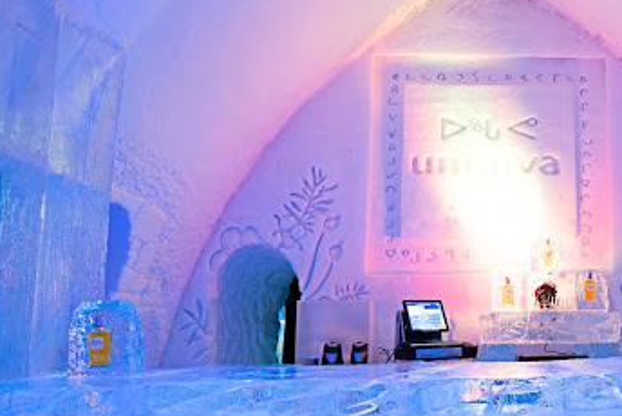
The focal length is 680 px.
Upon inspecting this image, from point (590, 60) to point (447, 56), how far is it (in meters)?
1.00

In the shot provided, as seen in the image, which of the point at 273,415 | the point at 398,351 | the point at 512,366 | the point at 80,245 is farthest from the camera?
the point at 398,351

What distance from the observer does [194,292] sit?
4701 mm

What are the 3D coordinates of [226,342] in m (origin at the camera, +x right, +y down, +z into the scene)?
(-0.56, 0.94, 4.79)

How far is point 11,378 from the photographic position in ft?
6.80

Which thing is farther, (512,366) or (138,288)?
(138,288)

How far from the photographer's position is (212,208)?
4.60 meters

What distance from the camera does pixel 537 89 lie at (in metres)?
4.59

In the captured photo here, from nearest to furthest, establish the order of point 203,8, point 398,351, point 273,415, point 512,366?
1. point 273,415
2. point 512,366
3. point 203,8
4. point 398,351

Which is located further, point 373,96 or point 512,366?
point 373,96

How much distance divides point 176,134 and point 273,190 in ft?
3.38

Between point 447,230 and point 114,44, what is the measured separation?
2.44 metres

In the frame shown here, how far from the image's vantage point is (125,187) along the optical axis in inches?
146

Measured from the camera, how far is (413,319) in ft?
13.7

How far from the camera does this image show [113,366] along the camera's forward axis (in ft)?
7.27

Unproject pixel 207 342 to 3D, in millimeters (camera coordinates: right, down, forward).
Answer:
(-662, 899, 4620)

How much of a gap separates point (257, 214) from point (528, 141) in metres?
1.91

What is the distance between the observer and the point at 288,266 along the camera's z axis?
5.48m

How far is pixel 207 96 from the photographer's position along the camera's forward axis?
3905mm

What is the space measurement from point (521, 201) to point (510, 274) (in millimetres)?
503

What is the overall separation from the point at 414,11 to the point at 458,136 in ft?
3.05

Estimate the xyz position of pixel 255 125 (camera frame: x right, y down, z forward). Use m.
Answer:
(-0.32, -0.51, 4.53)

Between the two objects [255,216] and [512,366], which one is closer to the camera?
[512,366]
